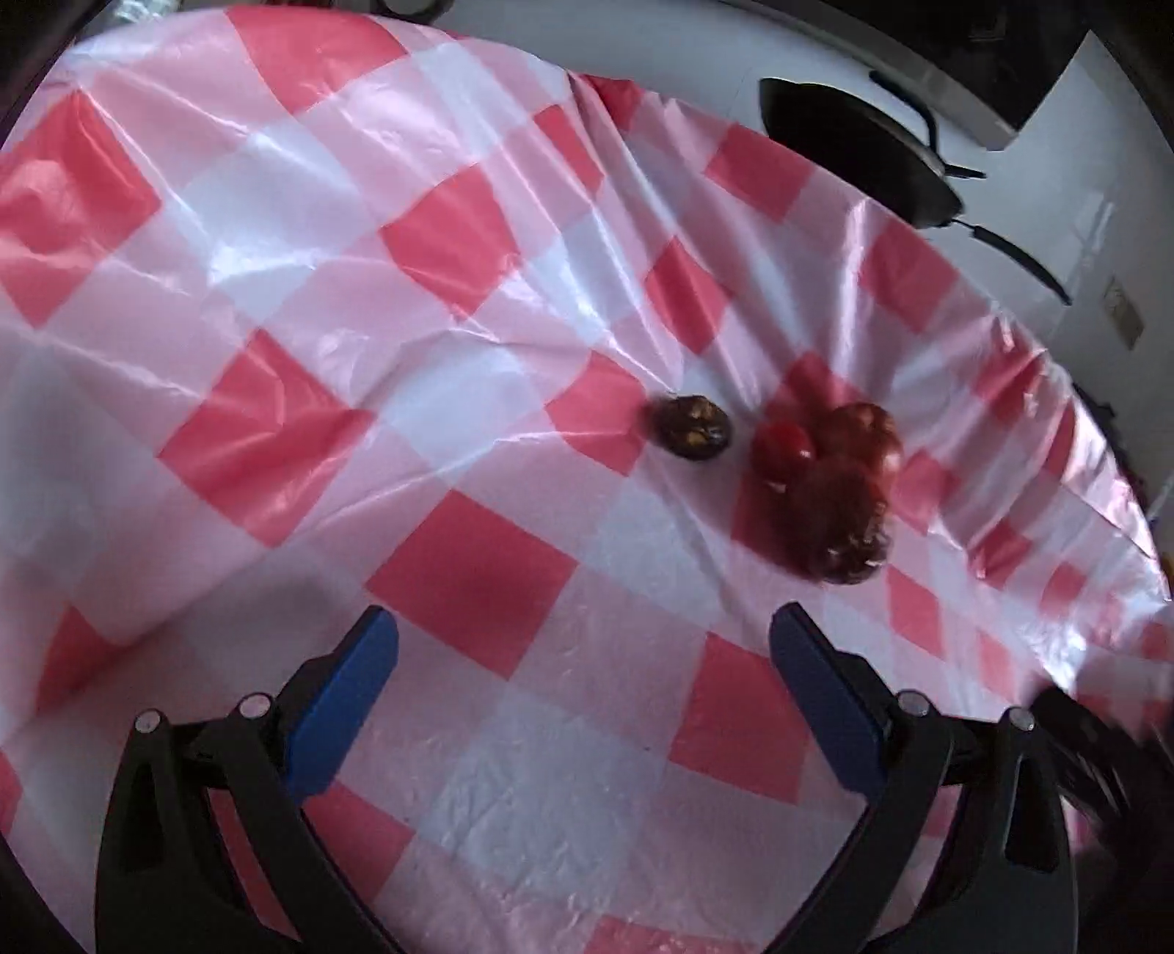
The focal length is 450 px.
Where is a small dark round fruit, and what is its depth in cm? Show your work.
Pixel: (690, 437)
Edge pixels: (692, 395), (692, 459)
Size in pixels = 459 - 395 = 64 px
Real size ≈ 3.5 cm
Distance = focal length × real size / size in pixels = 450 × 3.5 / 64 = 24.6 cm
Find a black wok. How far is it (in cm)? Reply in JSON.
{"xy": [859, 162], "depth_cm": 33.2}
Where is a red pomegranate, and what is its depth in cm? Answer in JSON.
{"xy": [870, 434], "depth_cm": 22.2}
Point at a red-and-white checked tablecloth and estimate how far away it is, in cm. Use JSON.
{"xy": [470, 573], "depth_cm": 15.3}
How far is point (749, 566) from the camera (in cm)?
19.9
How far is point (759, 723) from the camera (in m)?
0.144
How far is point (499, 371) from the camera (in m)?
0.176
